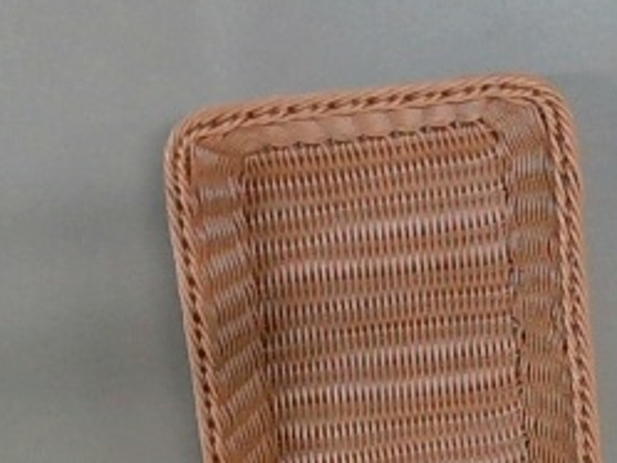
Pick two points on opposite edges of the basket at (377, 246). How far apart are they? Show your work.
True span ≈ 23.9 cm
Edges: (195, 376), (587, 336)
Span in pixels = √((587 - 195)² + (376 - 336)²) = 394 px
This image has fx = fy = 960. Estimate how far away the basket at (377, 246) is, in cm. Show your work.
Depth = focal length · true span / span in pixels = 960 · 23.9 / 394 = 58.2 cm
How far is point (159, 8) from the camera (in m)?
0.61
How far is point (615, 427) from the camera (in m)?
0.65
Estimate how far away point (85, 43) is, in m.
0.62
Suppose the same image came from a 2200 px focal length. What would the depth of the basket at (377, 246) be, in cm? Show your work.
Depth = focal length · true span / span in pixels = 2200 · 23.9 / 394 = 133.5 cm
